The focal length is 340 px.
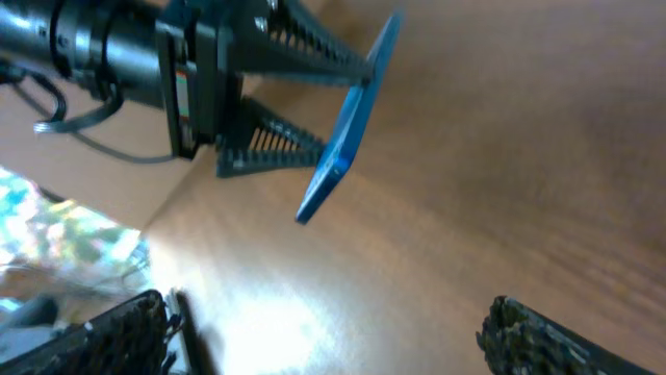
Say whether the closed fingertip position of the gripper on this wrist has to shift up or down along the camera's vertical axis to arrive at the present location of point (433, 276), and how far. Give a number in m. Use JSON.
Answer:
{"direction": "down", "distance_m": 0.045}

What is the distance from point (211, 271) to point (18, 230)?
198.0cm

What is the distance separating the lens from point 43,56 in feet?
0.570

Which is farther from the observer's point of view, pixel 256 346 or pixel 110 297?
pixel 110 297

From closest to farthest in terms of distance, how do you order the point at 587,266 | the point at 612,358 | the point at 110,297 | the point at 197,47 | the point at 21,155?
the point at 612,358
the point at 197,47
the point at 587,266
the point at 21,155
the point at 110,297

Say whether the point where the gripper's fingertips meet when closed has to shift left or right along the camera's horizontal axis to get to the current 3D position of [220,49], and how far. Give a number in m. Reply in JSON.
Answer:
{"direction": "left", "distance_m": 0.049}

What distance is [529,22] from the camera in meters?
0.385

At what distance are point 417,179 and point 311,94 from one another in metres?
0.338

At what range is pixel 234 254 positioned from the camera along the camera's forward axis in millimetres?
511

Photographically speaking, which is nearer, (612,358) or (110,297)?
(612,358)

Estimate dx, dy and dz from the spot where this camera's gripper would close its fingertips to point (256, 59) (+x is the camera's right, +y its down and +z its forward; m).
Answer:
(-0.035, -0.095, 0.065)

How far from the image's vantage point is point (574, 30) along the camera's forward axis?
340 mm

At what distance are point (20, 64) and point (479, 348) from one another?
0.340m

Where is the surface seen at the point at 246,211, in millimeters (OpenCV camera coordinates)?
(-138, 42, 556)

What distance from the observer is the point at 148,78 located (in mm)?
179

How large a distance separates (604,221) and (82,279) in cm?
260.8

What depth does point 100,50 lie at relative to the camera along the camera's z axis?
6.71 inches

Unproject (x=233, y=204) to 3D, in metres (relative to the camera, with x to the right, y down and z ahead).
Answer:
(-0.170, 0.032, 0.594)

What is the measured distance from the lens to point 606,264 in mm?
227

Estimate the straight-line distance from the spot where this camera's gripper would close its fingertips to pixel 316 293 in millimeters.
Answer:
288

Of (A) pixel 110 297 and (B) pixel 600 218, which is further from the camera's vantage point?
(A) pixel 110 297

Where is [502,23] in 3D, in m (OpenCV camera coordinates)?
(0.212, -0.201, 0.412)

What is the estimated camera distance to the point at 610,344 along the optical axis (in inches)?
8.06

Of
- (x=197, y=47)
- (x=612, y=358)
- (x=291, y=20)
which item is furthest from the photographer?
(x=291, y=20)

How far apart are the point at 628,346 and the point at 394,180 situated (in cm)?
23.7

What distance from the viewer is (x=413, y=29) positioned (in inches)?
20.82

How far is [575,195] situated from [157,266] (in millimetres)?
682
